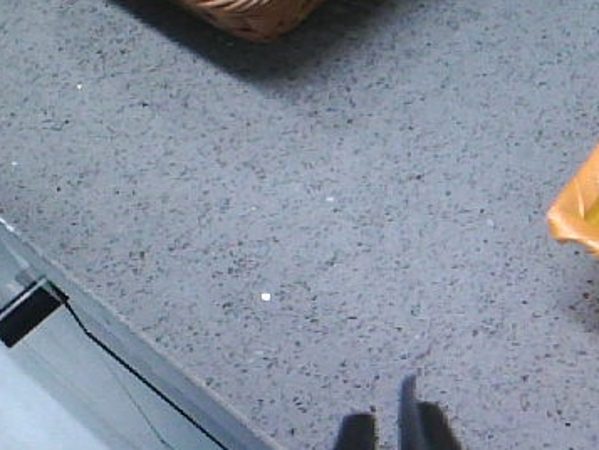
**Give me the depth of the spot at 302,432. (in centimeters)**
Somewhere near 34.1 centimeters.

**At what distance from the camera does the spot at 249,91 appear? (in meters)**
The camera is 0.464 meters from the spot at 249,91.

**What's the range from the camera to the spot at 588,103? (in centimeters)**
Roughly 43.0 centimeters.

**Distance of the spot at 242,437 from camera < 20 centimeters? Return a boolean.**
false

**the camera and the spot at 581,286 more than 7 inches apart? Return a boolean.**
true

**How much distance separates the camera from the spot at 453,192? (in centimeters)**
Depth: 40.5 centimeters.

